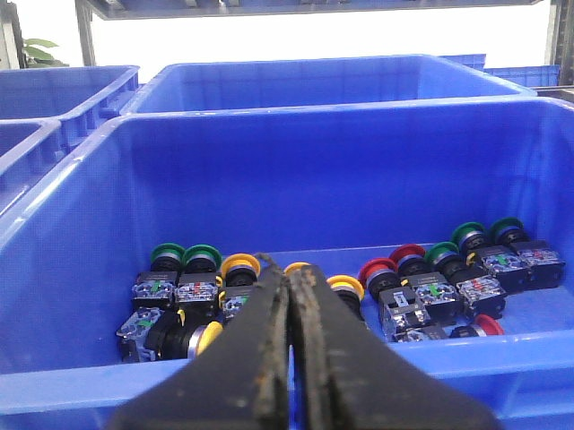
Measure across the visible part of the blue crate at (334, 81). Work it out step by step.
Actual size ≈ 43.0 cm
Edge pixels: (142, 89), (487, 75)
Apparent size = √((487 − 142)² + (89 − 75)²) = 345 px
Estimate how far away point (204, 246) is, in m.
0.427
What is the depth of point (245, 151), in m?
0.424
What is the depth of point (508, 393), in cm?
17.0
